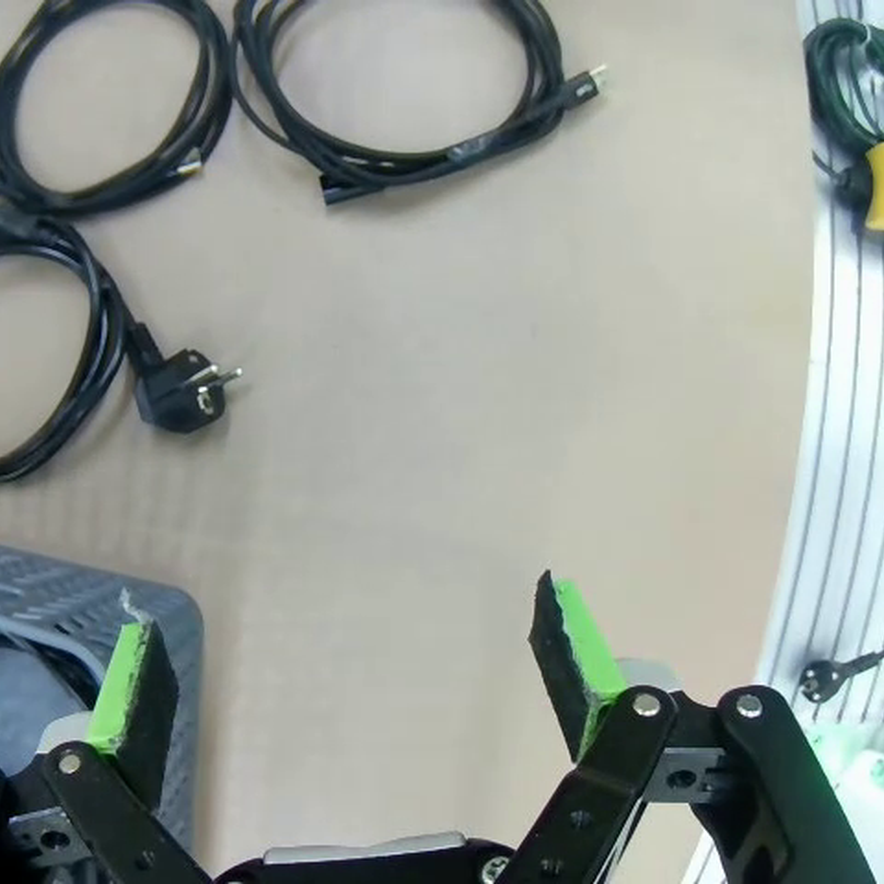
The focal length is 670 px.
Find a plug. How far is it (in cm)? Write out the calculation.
Pixel: (179, 387)
Endpoints: (153, 425), (188, 350)
Size in the image = sqrt((188 - 153)**2 + (425 - 350)**2) = 83 px
True size ~ 3.9 cm
Distance = focal length * true size / size in the image = 670 * 3.9 / 83 = 31.5 cm
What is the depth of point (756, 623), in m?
0.308
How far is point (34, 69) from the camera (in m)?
0.339
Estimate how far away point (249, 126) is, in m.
0.328
